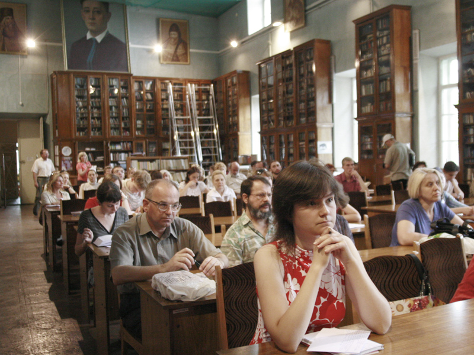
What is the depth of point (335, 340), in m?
1.393
